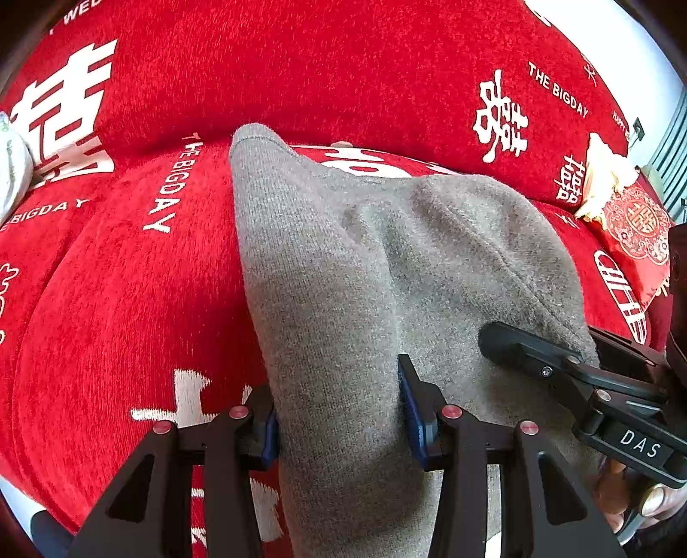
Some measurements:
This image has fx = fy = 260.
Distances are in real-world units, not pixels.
What is the Euclidean distance between the point at (311, 94) and the point at (348, 337)? Answer: 376 millimetres.
If I'm looking through this camera, how far away is the point at (207, 395)? Answer: 130 millimetres.
From where this photo was taken, how far away is the point at (246, 219)? Answer: 113 millimetres.
Camera distance of the point at (311, 94)? Answer: 305 millimetres.
the depth at the point at (126, 290)? Answer: 151 millimetres.
Tell me how far into the scene the point at (500, 446) sits, measured from the camera. Answer: 61 millimetres.
How much farther from the viewer is the point at (395, 319) than the point at (348, 337)? Answer: 25 millimetres.
Please estimate how far the point at (395, 319) lies from the point at (246, 219). Answer: 83 millimetres.
